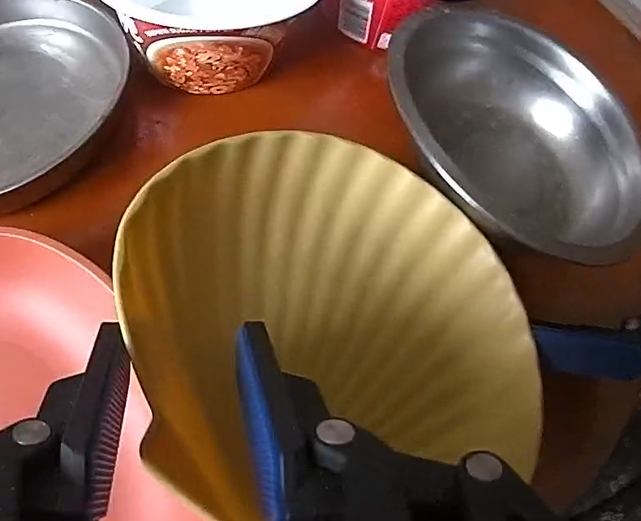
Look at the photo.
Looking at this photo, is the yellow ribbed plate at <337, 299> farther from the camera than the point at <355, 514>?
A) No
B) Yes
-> B
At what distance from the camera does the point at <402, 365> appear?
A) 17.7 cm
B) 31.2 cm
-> A
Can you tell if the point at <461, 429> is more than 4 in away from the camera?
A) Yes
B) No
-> A
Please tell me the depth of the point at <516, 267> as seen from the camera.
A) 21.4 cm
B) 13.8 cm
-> A
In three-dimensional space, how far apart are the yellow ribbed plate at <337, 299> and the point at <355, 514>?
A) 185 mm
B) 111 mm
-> B
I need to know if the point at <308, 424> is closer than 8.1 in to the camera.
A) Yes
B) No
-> A
